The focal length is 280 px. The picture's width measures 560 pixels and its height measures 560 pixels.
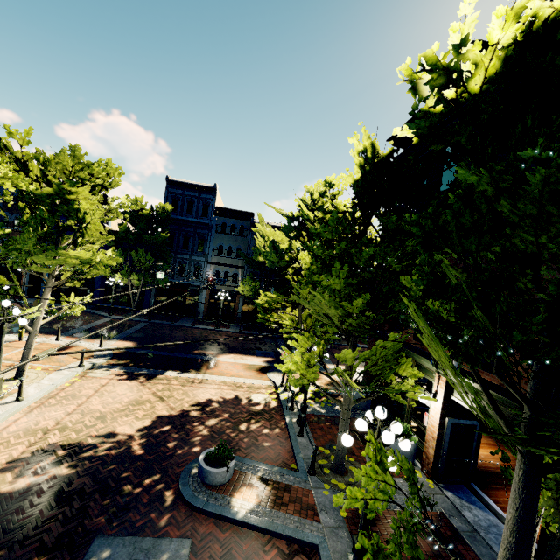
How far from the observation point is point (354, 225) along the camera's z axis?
9.31 meters

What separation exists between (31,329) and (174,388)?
21.4 feet

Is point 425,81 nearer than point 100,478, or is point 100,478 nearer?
point 425,81

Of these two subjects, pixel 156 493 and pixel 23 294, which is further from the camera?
pixel 23 294

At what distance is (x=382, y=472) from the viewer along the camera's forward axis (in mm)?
3531

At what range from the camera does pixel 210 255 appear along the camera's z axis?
1200 inches

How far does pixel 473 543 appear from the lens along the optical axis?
7.16 meters

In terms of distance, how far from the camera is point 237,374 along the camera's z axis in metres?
16.5

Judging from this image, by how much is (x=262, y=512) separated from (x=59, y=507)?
4864 mm

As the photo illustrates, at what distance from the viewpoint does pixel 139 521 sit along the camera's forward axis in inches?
260

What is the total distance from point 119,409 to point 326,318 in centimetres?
898

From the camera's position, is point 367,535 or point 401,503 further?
point 401,503

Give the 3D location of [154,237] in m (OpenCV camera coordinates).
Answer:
(-11.49, -3.88, 25.62)

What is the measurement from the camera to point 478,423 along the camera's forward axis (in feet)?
30.0

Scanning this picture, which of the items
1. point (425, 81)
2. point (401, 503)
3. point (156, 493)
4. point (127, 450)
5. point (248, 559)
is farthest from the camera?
point (127, 450)

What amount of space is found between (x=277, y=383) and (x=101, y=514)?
9.84 m

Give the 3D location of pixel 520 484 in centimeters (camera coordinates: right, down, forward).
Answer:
(293, 250, 342)

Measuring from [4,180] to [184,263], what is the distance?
74.9ft

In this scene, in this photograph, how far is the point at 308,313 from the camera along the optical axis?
9.17 metres

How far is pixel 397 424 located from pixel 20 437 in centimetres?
1114

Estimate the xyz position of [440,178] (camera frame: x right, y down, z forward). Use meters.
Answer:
(6.47, -4.11, 11.29)

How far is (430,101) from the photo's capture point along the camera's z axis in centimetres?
280

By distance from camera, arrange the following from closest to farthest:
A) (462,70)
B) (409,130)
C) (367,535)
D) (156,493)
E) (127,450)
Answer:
1. (462,70)
2. (367,535)
3. (409,130)
4. (156,493)
5. (127,450)
